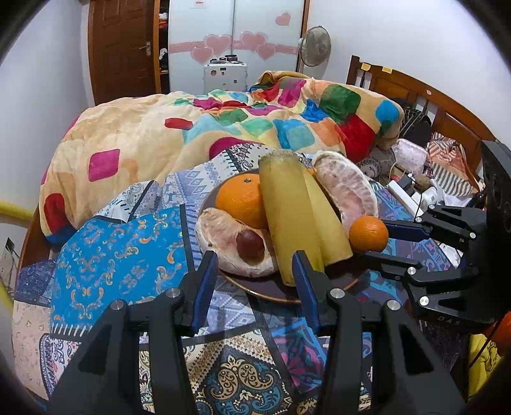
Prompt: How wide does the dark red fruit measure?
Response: 2.1 cm or so.

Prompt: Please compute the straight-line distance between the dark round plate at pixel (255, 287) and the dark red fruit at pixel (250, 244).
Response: 3.6 cm

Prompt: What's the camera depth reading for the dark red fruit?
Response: Approximately 14.6 cm.

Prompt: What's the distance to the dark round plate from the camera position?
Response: That's 14.7 cm.

